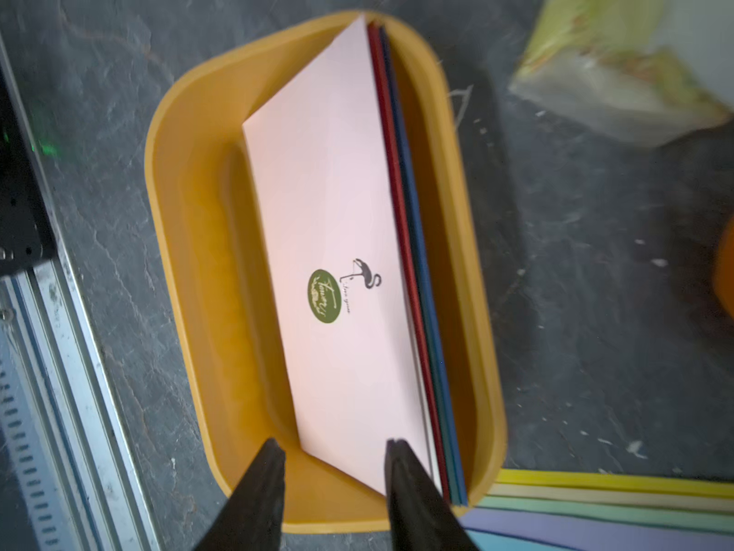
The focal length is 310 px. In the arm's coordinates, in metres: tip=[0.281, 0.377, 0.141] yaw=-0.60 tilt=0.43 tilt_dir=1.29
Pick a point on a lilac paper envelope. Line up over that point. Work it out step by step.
Lilac paper envelope: pixel (573, 526)
Spot straight below the gripper: (361, 367)
Error right in the picture ≈ 0.141 m
Error up in the picture ≈ -0.112 m
Picture right, in the arm's axes = (cos(yaw), sin(yaw)) = (cos(-0.60), sin(-0.60)) = (0.825, -0.565)
Picture up, in the arm's axes = (-sin(yaw), cos(yaw)) = (0.565, 0.825)
Move = error right × picture right + error up × picture up = 0.141 × (0.825, -0.565) + (-0.112) × (0.565, 0.825) = (0.053, -0.172) m
New position = tip + move = (0.281, 0.377) + (0.053, -0.172) = (0.334, 0.205) m
Distance to move = √(0.053² + (-0.172)²) = 0.180 m
Lined up already (within 0.02 m)? 0.180 ≥ 0.02, so no
